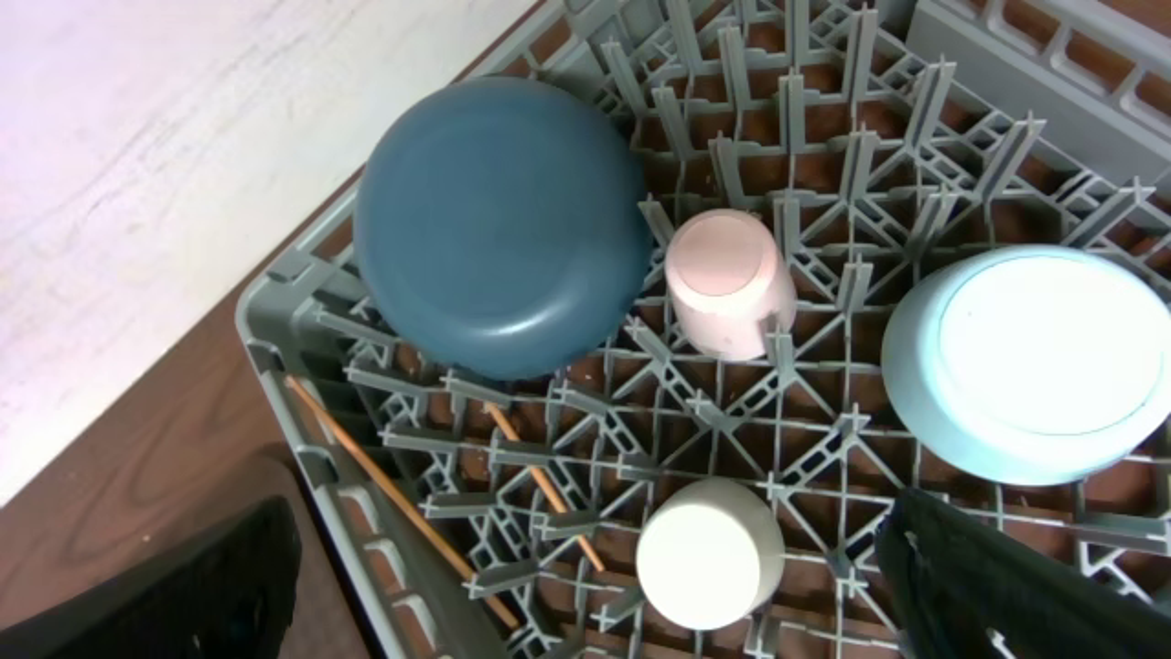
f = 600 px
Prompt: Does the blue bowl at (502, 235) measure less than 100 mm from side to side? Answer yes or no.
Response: no

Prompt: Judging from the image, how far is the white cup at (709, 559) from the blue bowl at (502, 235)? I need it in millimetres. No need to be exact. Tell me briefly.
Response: About 208 mm apart.

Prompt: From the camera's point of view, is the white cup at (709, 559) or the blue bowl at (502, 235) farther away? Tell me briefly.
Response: Looks like the blue bowl.

